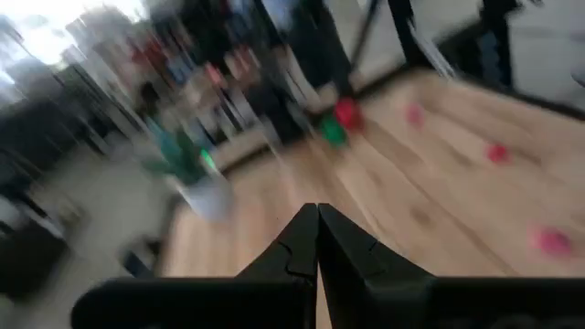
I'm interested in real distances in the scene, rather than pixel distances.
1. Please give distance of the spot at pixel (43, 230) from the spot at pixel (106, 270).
about 1.18 metres
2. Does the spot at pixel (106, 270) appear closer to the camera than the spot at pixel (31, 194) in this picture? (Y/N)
Y
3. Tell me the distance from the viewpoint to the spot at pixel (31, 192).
about 3.43 metres
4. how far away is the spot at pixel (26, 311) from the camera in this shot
about 2.43 metres
